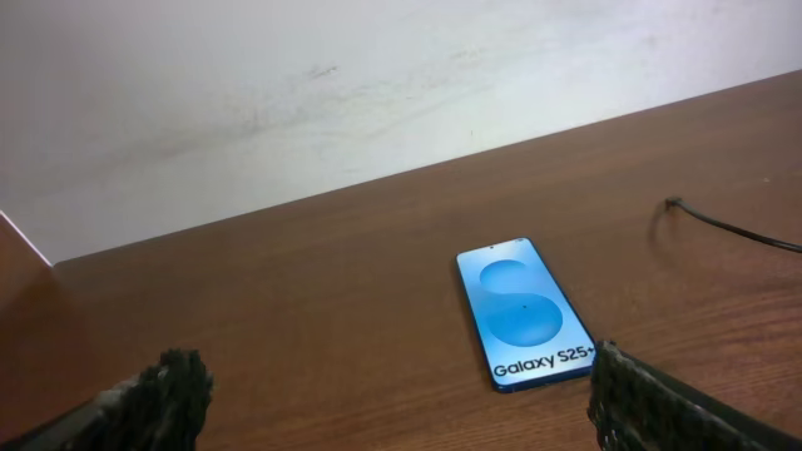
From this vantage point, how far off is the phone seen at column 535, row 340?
Looks like 29.2 cm.

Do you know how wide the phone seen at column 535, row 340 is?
Maybe 7.5 cm.

